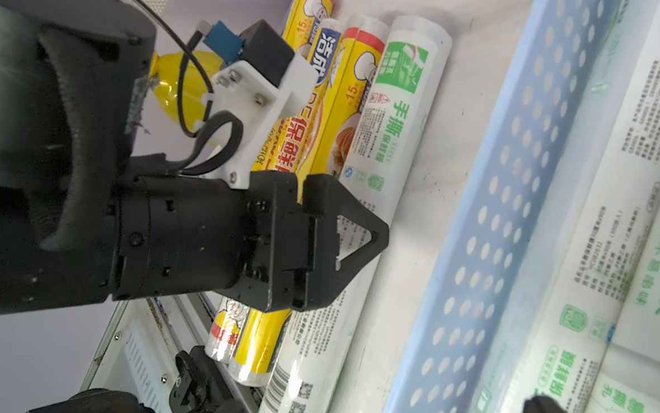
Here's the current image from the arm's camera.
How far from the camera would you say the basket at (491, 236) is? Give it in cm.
Depth: 18.4 cm.
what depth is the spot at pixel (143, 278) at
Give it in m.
Estimated at 0.186 m.
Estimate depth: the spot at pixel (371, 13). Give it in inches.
14.9 in, roughly.
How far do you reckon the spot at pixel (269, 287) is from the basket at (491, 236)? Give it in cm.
Around 11.4 cm.
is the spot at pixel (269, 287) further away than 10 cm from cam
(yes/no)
yes
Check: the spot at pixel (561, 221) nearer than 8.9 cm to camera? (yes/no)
no
